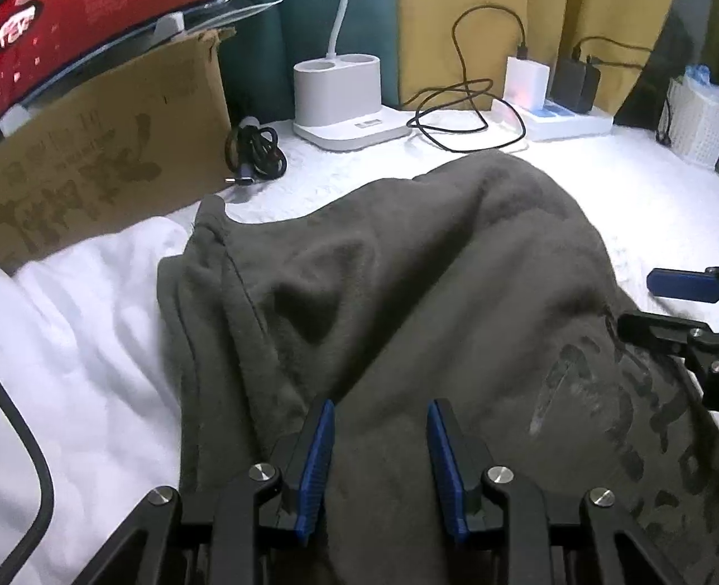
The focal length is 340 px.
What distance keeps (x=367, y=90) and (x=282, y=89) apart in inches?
3.49

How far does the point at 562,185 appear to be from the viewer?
0.246 metres

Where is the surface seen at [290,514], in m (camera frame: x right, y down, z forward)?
(-0.017, 0.050, 0.065)

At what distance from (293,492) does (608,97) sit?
55.9 centimetres

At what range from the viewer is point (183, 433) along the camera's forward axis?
0.095 metres

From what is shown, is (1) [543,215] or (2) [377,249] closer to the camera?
(2) [377,249]

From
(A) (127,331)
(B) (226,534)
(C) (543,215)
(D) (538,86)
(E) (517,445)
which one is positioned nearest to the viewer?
(B) (226,534)

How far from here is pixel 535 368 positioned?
0.406 feet

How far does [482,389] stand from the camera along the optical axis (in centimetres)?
12.0

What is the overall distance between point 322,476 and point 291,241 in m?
0.096

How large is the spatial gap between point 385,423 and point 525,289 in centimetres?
8.9

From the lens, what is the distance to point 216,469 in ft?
0.293

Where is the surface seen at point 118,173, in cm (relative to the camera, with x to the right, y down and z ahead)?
(-17.2, -8.8, 19.0)

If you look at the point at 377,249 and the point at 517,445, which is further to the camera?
the point at 377,249

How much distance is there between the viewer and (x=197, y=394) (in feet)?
0.328

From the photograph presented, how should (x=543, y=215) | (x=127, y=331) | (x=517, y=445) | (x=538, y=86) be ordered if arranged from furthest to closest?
(x=538, y=86) → (x=543, y=215) → (x=127, y=331) → (x=517, y=445)

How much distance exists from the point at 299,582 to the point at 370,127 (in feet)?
1.063

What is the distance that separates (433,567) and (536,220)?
17.5 cm

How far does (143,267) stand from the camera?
141 millimetres

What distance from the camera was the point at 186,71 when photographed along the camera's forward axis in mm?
172

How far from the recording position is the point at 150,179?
20.8cm

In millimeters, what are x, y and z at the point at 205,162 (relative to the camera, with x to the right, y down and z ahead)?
(-116, -99, 226)

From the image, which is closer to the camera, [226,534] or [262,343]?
[226,534]
